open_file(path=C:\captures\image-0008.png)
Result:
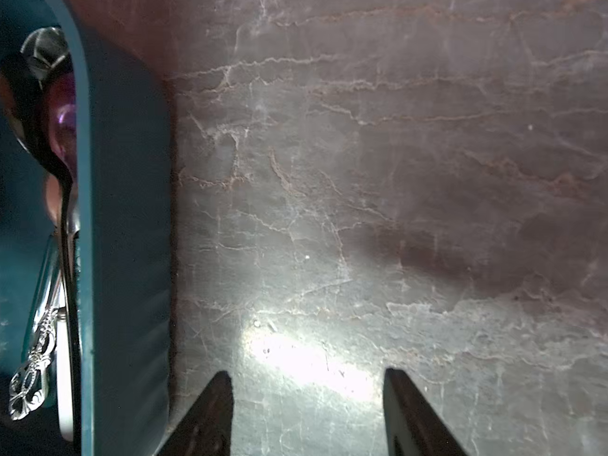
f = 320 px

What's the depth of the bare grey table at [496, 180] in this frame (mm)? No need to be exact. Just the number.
140

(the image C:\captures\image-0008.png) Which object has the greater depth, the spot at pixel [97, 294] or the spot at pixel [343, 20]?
spot at pixel [343, 20]

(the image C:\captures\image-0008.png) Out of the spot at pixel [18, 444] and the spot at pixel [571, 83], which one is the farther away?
spot at pixel [18, 444]

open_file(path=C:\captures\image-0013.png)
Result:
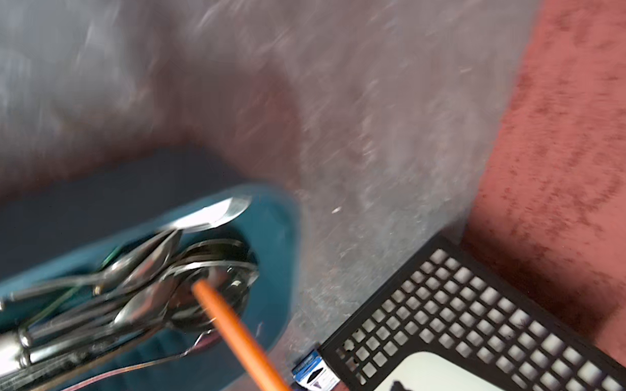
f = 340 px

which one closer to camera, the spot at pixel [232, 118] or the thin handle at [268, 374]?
thin handle at [268, 374]

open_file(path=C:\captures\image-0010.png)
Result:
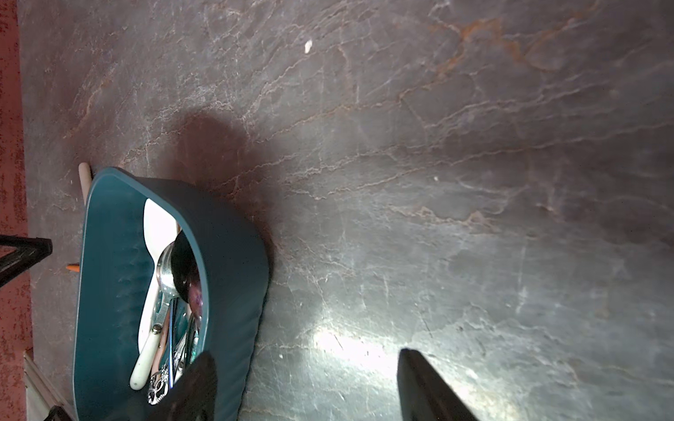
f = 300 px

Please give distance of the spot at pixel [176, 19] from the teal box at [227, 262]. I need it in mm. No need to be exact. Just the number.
224

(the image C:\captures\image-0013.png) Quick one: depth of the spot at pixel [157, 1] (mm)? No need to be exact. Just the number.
144

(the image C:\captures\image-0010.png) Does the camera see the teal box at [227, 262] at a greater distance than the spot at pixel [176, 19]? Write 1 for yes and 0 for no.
0

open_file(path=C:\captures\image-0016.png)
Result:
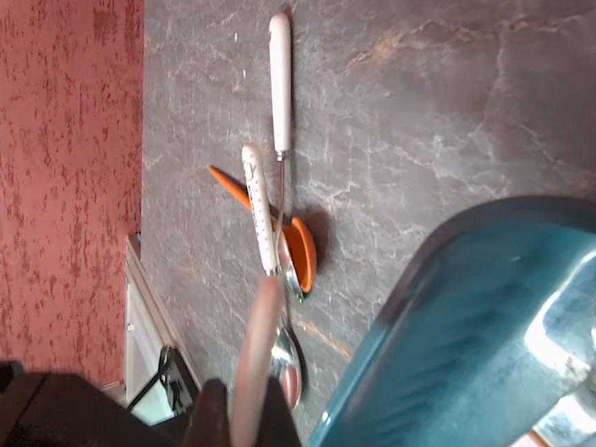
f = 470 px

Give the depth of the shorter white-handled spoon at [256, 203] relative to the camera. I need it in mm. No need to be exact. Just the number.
318

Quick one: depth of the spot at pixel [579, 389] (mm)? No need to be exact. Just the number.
180

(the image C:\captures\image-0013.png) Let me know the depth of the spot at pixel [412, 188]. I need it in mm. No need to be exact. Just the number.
430

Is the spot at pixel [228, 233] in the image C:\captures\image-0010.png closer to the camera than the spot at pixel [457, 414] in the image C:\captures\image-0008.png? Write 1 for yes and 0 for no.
0

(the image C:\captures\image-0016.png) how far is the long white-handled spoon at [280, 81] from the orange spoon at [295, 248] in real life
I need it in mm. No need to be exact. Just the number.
100

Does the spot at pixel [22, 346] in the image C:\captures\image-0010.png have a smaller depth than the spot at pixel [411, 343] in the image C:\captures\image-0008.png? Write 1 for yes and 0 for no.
0

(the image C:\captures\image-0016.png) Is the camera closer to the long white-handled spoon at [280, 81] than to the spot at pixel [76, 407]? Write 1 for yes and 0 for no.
0

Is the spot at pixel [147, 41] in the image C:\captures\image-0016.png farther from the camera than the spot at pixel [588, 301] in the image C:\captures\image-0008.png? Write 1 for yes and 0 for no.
1

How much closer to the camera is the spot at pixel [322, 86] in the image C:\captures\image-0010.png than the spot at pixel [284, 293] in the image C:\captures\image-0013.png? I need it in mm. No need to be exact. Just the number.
36

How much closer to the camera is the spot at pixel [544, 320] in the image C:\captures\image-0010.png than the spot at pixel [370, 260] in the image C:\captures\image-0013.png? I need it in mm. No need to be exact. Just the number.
320

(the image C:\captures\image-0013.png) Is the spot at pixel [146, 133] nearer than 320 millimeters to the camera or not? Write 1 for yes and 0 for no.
1

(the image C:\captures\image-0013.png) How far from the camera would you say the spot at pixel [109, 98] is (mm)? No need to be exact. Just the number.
147

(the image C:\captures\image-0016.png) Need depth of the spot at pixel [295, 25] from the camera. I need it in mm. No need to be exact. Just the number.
284

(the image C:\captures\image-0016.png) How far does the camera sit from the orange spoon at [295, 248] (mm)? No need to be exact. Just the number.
306

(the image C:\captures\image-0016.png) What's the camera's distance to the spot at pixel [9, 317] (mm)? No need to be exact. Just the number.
674

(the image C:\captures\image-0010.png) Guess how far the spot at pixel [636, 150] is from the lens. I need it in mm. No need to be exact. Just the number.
124

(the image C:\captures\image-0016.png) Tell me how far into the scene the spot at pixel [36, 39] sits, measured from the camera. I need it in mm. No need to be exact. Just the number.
510

